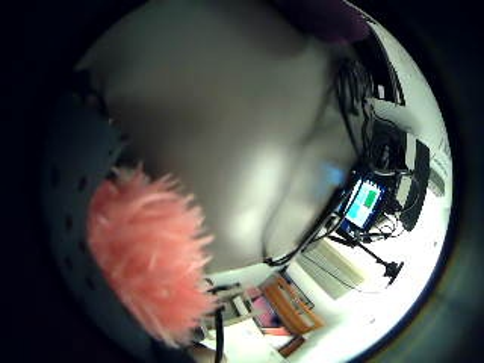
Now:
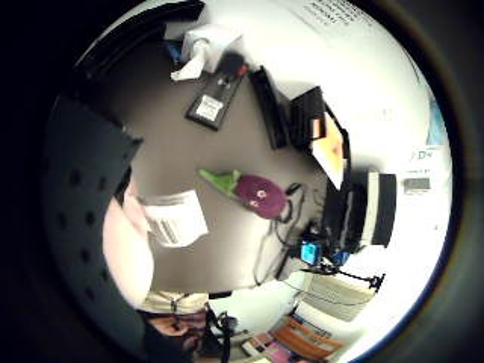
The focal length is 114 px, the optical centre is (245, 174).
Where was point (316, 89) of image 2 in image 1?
out of view
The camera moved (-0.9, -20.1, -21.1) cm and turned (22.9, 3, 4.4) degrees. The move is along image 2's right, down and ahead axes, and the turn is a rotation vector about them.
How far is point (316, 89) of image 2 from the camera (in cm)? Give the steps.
Match in image 1: out of view, so can't triangulate
Depth ~ 30.6 cm
